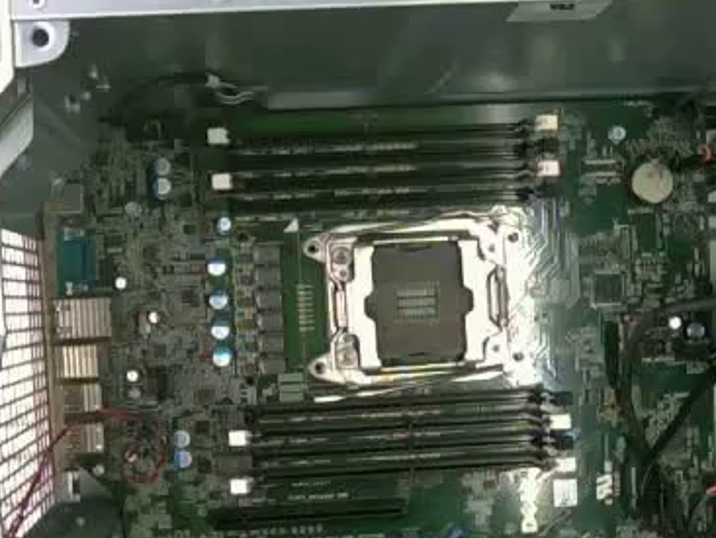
Compute the depth of the surface at x=472, y=116 in camera coordinates. Reply in plain English.
Measured from the camera, the surface at x=472, y=116 is 37.1 cm away.
The surface at x=265, y=345 or the surface at x=89, y=122, which one's closer? Reply in plain English.
Depth-wise, of the surface at x=89, y=122 and the surface at x=265, y=345, the nearer is the surface at x=89, y=122.
closer one? the surface at x=374, y=47 / the surface at x=110, y=482
Reply in plain English.
When the surface at x=374, y=47 and the surface at x=110, y=482 are compared by distance to the camera, the closer is the surface at x=374, y=47.
Given 60 cm, is the surface at x=458, y=517 nearer the camera than that? Return a boolean.
true
Check whether the distance from the camera to the surface at x=241, y=124 is below 23 cm. Return a boolean.
false
Measure how far the surface at x=241, y=124 and the surface at x=458, y=517 are from each other. Reply in plain English.
The segment joining the surface at x=241, y=124 and the surface at x=458, y=517 has a length of 21.1 cm.
Report the point-to-point distance between the surface at x=374, y=47 and the surface at x=265, y=345. Reply in plain English.
Taking depth into account, the surface at x=374, y=47 and the surface at x=265, y=345 are 14.6 cm apart.
